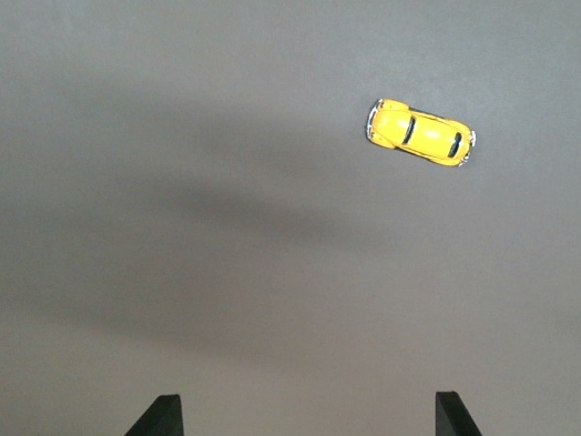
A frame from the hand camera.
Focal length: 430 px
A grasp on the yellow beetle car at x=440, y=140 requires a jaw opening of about 43 millimeters.
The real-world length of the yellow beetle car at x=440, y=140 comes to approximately 110 millimeters.
